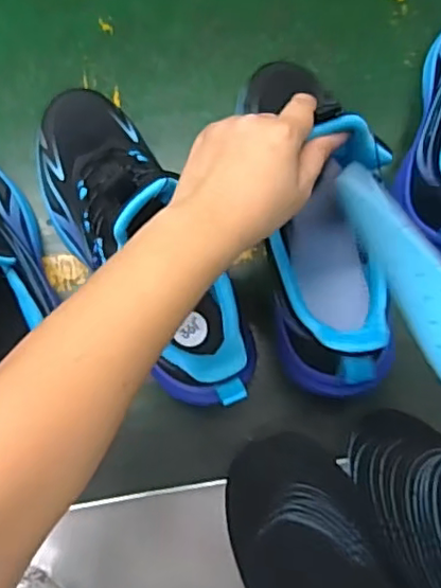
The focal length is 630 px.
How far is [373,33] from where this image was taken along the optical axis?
0.60 metres

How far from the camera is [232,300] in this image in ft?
1.46

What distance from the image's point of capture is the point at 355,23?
605 millimetres

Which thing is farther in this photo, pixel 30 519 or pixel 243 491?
pixel 243 491

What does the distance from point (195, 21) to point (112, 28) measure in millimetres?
83

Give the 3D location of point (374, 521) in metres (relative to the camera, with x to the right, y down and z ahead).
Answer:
(0.105, 0.153, 0.486)

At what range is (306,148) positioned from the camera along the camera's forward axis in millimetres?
368

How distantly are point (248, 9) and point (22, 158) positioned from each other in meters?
0.27

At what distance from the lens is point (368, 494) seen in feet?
1.60

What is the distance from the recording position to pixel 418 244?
302 millimetres

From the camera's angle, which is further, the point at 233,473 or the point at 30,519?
the point at 233,473

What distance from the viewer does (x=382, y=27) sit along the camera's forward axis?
0.60 meters

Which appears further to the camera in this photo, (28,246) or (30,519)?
(28,246)

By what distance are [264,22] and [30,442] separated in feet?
1.60

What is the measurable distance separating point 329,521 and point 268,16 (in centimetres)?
44.7

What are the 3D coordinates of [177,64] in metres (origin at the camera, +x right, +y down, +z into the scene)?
(-0.041, -0.223, 0.584)

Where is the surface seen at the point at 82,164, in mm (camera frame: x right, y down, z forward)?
(-111, -103, 488)

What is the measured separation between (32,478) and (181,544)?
0.45 meters

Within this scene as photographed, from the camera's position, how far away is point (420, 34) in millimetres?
600

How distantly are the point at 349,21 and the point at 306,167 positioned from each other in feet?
1.06

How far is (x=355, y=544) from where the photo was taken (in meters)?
0.45
